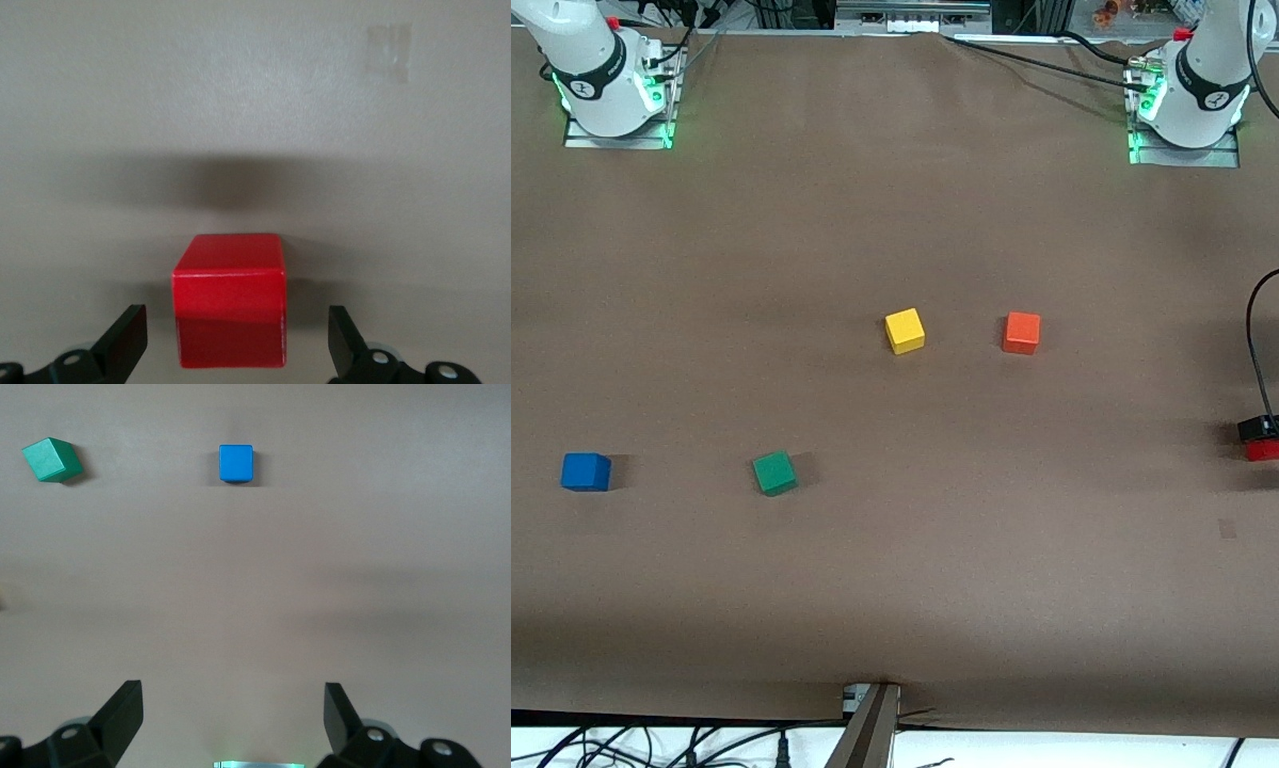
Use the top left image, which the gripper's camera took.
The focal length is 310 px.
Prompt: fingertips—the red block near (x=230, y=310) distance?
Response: ~1.2 inches

